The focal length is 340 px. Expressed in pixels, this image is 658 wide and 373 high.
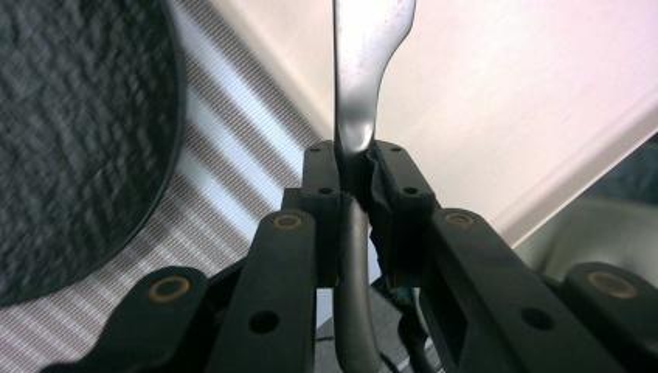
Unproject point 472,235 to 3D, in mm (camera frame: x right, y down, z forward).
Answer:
(31, 11, 73)

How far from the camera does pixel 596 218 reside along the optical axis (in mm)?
240

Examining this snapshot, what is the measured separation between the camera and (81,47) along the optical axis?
14.7 cm

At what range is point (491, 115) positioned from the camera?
0.639ft

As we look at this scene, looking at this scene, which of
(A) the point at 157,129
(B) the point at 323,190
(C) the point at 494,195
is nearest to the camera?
(B) the point at 323,190

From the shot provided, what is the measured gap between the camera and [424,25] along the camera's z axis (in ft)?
0.587

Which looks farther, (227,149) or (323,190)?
(227,149)

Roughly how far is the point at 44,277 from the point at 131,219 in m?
0.048

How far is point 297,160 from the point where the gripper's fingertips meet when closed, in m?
0.082

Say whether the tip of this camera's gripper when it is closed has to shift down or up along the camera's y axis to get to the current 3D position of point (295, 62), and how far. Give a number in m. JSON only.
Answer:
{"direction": "up", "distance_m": 0.059}

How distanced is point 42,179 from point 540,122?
0.875ft

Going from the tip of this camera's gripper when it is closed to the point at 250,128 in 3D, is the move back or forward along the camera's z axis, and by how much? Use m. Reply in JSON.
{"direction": "forward", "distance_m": 0.071}

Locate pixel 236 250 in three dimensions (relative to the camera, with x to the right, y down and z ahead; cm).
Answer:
(-5.2, 3.6, 18.9)

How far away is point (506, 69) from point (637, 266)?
0.596 ft

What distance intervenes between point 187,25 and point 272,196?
96mm

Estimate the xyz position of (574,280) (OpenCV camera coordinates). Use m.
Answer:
(0.045, 0.017, 0.061)

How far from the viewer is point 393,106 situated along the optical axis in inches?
7.27

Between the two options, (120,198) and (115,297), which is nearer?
(120,198)

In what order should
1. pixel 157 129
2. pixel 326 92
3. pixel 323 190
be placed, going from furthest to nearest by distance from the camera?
pixel 326 92
pixel 157 129
pixel 323 190

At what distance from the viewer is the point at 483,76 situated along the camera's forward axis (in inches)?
7.46

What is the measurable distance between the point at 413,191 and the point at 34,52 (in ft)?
0.566

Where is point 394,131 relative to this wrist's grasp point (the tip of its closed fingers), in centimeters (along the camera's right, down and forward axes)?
(3.2, -2.6, 8.0)

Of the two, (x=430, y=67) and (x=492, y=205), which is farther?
(x=492, y=205)

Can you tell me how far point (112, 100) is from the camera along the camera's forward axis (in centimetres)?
15.2

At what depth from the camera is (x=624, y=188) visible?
0.247 m

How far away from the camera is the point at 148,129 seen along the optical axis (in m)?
0.154

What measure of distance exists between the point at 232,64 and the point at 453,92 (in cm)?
12.1
